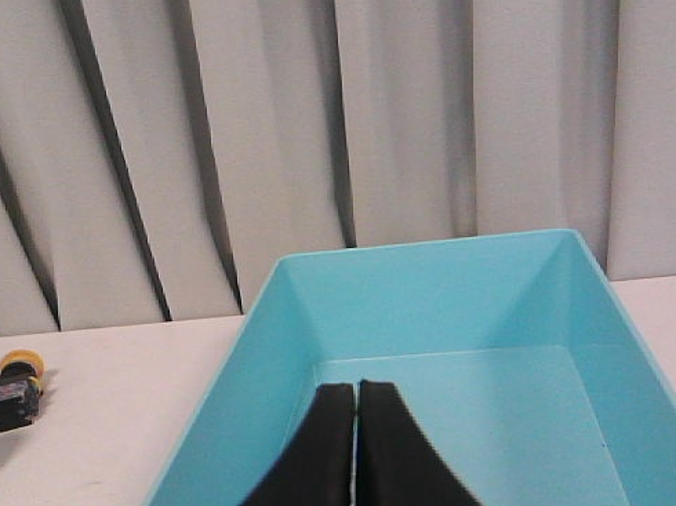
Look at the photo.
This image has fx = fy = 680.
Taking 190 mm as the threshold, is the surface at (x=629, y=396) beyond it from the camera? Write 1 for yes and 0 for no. 1
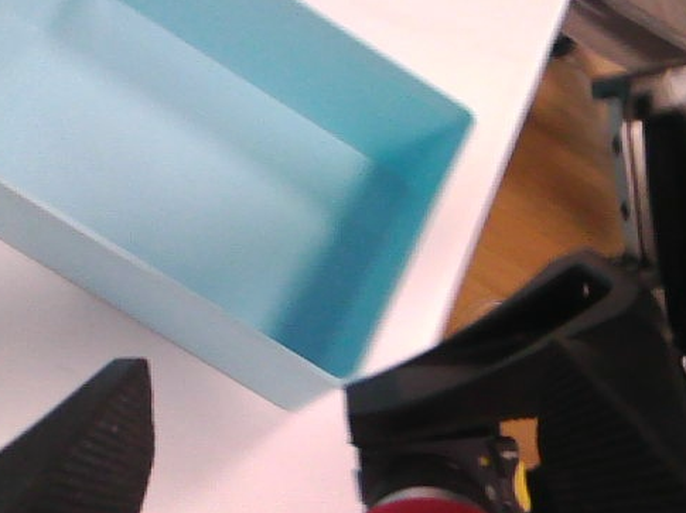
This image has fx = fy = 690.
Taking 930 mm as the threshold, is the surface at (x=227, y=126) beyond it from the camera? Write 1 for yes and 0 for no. 0
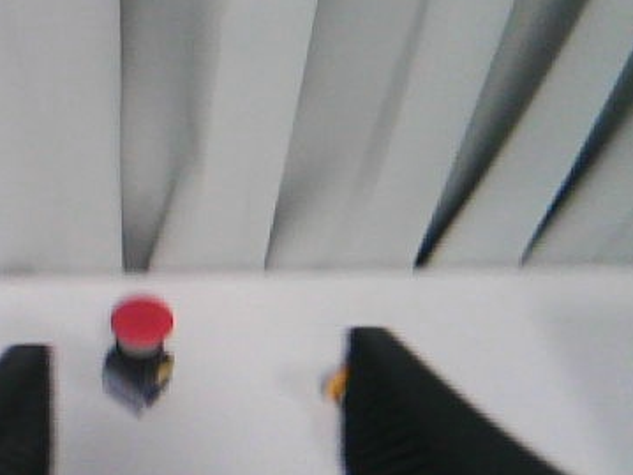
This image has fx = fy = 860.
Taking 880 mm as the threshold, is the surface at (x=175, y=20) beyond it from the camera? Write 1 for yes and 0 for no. 0
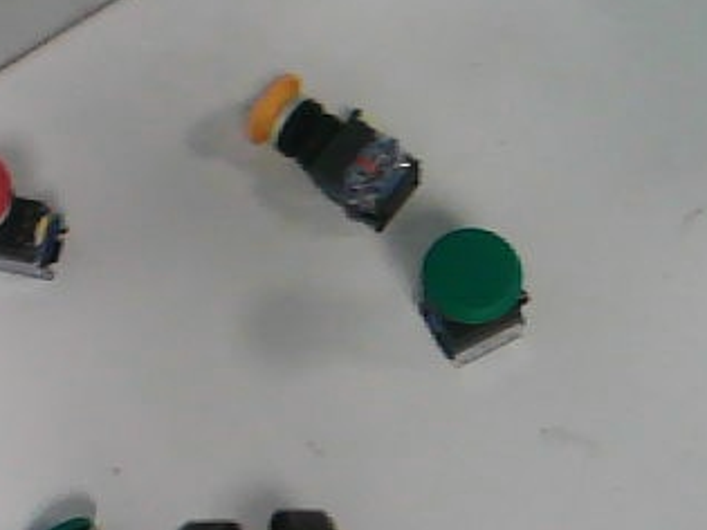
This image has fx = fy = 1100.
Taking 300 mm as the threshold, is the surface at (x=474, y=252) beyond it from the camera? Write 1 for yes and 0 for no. 1
